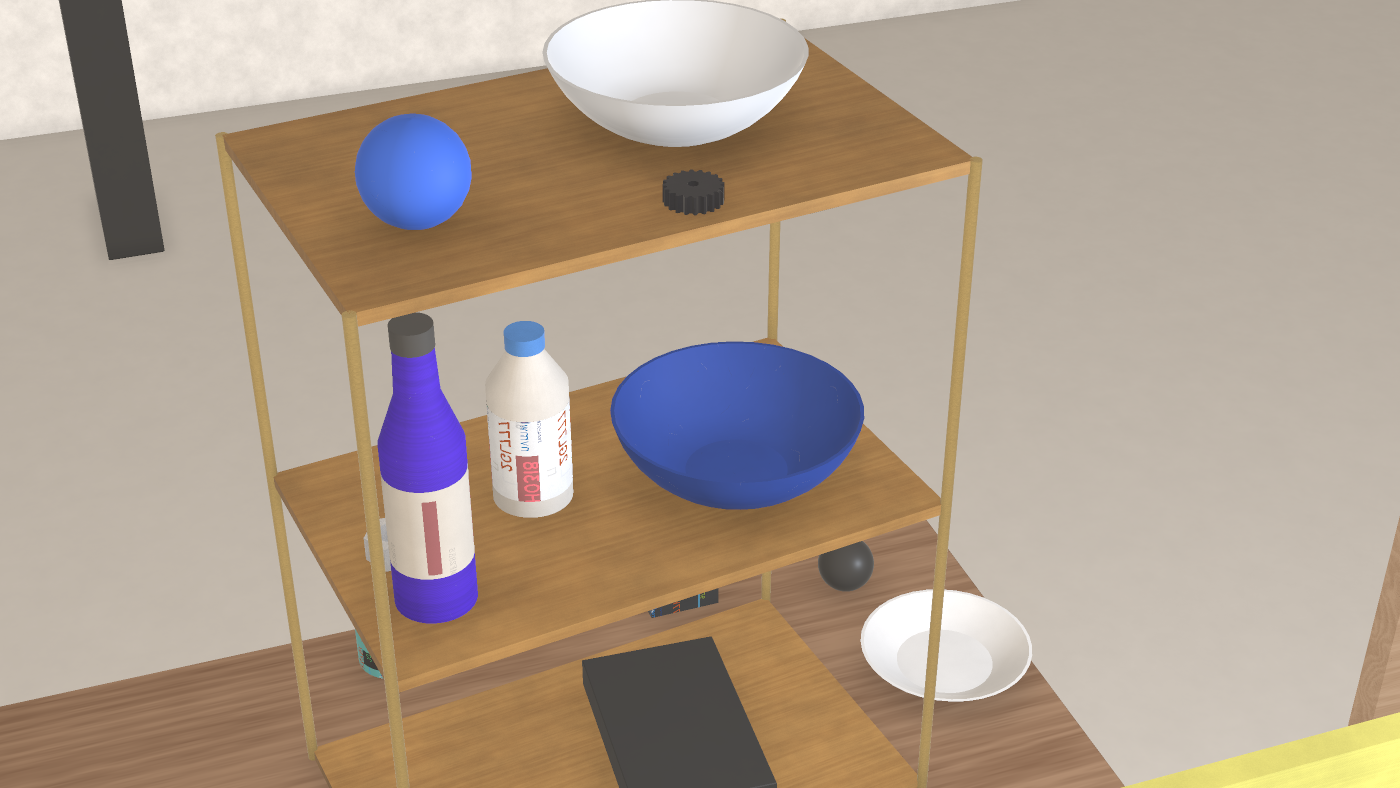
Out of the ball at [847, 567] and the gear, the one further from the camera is the ball.
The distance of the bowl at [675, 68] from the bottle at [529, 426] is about 0.3 meters.
